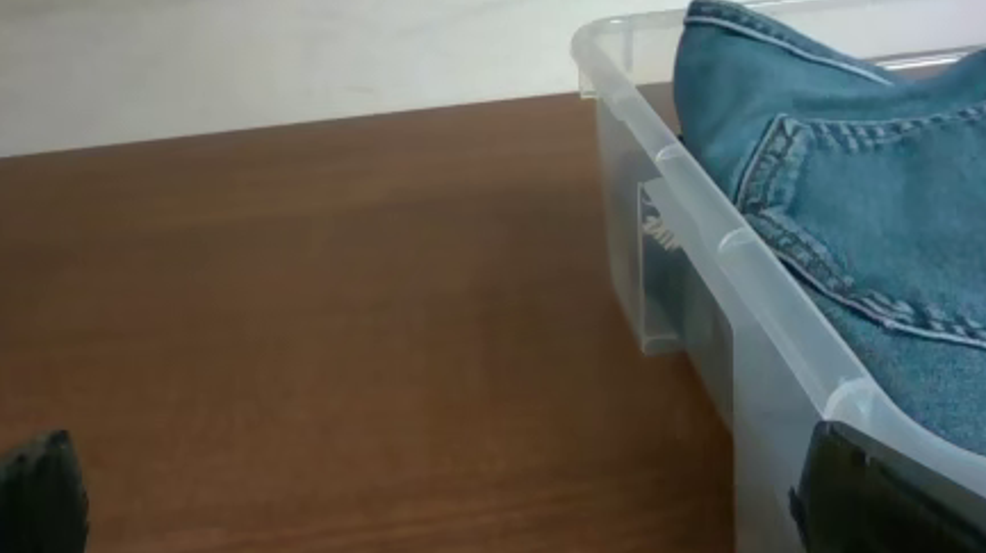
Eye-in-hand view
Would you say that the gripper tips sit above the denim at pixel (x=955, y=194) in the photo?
no

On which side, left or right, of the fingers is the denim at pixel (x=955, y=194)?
right

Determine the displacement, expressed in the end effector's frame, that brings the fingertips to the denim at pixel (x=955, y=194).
right 18.0 cm, down 3.9 cm, forward 16.4 cm

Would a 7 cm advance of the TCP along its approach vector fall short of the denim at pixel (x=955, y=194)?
yes

